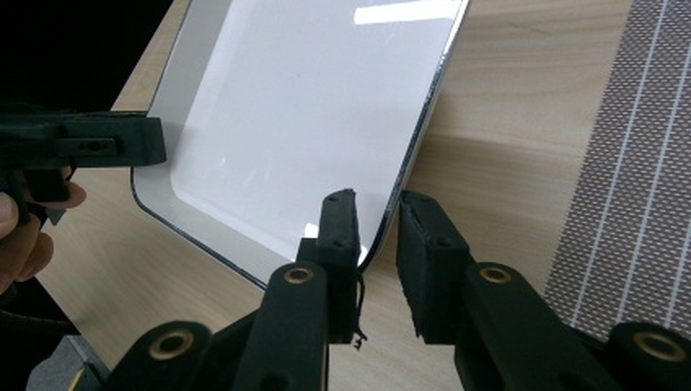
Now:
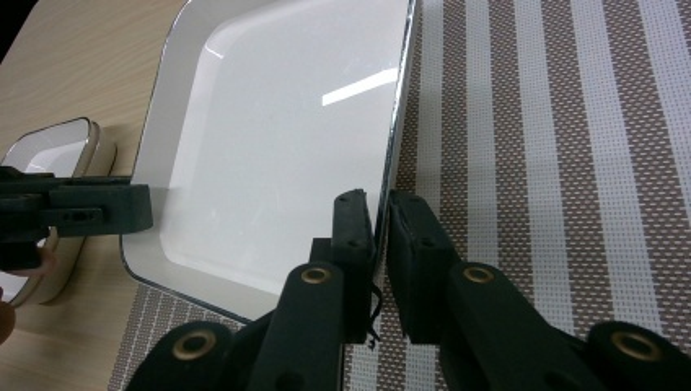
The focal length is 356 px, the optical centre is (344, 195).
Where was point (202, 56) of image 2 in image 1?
out of view
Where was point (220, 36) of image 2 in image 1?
out of view
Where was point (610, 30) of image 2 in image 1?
out of view
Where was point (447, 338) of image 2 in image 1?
on the gripper
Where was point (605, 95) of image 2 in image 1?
out of view
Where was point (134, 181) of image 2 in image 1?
moved
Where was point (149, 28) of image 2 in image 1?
out of view
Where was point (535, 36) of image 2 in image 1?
out of view
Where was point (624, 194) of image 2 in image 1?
out of view
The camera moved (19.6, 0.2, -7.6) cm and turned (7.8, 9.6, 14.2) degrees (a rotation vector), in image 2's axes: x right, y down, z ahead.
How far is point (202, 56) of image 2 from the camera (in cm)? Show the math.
Match in image 1: out of view, so can't triangulate
Depth by eye: about 20.4 cm
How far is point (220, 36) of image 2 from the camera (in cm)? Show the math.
Match in image 1: out of view, so can't triangulate
Depth by eye: about 20.3 cm
